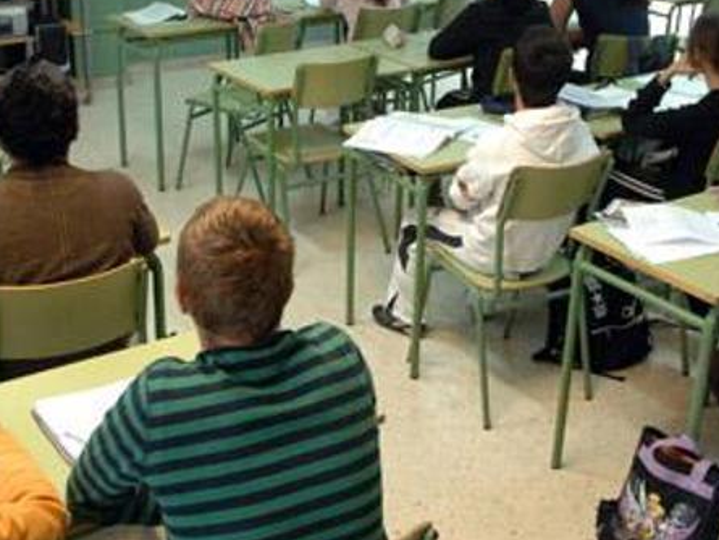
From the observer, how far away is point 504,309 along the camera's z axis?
430 centimetres

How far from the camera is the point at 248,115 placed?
205 inches

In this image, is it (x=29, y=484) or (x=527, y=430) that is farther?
(x=527, y=430)

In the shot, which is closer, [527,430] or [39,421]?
[39,421]

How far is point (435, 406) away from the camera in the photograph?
146 inches

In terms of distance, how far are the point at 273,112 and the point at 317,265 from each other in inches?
26.1

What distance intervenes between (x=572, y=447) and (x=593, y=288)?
1.94ft

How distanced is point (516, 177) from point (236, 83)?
5.76ft

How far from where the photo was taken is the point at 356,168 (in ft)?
14.0

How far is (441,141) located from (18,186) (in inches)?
66.8

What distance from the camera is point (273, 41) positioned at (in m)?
5.31

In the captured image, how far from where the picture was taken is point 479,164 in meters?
3.52

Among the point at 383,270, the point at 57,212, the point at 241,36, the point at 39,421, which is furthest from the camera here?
the point at 241,36

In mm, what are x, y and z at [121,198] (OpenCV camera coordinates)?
(-553, -167, 2620)

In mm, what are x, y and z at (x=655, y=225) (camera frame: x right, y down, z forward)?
(794, -121, 3094)

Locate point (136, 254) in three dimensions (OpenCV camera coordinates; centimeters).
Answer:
(-53, -4, 269)

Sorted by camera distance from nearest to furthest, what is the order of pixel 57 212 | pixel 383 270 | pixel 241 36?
1. pixel 57 212
2. pixel 383 270
3. pixel 241 36

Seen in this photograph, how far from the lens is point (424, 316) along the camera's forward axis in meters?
4.17

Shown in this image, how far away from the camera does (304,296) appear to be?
4.47 m

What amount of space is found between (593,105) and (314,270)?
132 centimetres

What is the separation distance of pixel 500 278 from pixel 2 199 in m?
1.57

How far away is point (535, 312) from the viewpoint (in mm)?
4329

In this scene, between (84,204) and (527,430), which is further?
(527,430)
